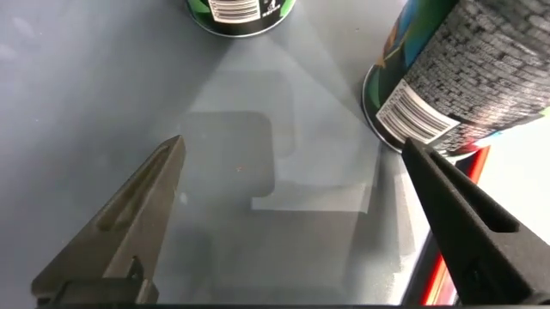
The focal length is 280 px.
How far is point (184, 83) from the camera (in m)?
0.163
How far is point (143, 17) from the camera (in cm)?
17.9
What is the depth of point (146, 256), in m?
0.087
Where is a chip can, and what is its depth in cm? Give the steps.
Pixel: (234, 18)
Edge pixels: (193, 18), (283, 18)
Apparent span = 283 - 193 = 90 px
Physical span ≈ 5.1 cm
Depth = focal length * physical span / apparent span = 280 * 5.1 / 90 = 15.9 cm
